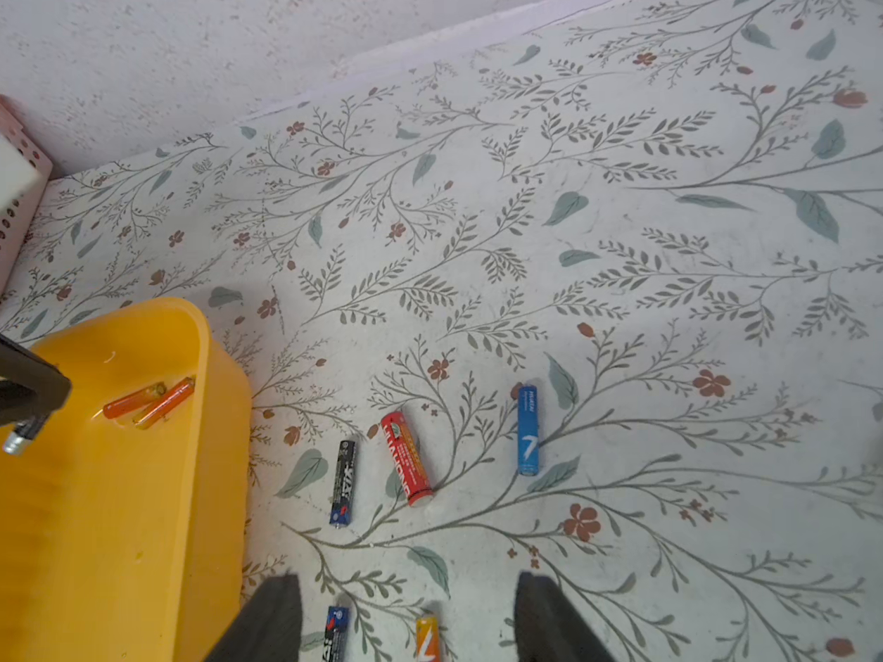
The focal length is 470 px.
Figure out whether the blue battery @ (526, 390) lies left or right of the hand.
Right.
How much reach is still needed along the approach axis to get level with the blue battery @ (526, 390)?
~14.8 cm.
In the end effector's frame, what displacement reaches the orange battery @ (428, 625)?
0.9 cm right, 11.4 cm down, 7.3 cm forward.
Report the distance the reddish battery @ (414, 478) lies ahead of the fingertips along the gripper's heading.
~12.2 cm.
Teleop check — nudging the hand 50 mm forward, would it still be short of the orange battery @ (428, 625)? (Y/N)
Y.
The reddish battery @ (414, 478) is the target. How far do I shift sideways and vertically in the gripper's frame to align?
0.3 cm right, 7.9 cm down.
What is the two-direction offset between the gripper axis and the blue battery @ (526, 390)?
6.2 cm right, 4.6 cm down.
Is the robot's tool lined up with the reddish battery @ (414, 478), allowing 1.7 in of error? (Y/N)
N.
